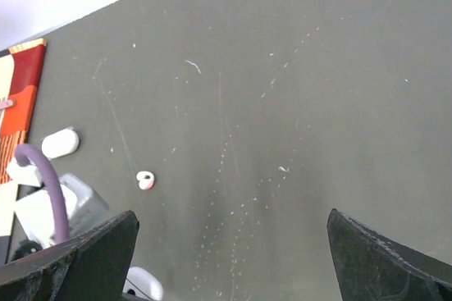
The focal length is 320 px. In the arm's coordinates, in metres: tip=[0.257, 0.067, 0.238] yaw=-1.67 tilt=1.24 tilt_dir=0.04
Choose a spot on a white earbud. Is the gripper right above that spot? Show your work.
White earbud: at (146, 178)
Going straight down, the gripper lands at: (312, 256)
Offset right in the image ≈ -0.221 m
Offset up in the image ≈ 0.113 m
Image right, in the arm's axes = (cos(yaw), sin(yaw)) = (cos(-1.67), sin(-1.67)) = (-0.099, -0.995)
Image up, in the arm's axes = (-sin(yaw), cos(yaw)) = (0.995, -0.099)
Move = offset right × image right + offset up × image up = -0.221 × (-0.099, -0.995) + 0.113 × (0.995, -0.099) = (0.134, 0.209) m
New position = tip + move = (0.257, 0.067) + (0.134, 0.209) = (0.391, 0.276) m
Length of the move = √(0.134² + 0.209²) = 0.248 m
Lined up (within 0.02 m)? 0.248 ≥ 0.02, so no
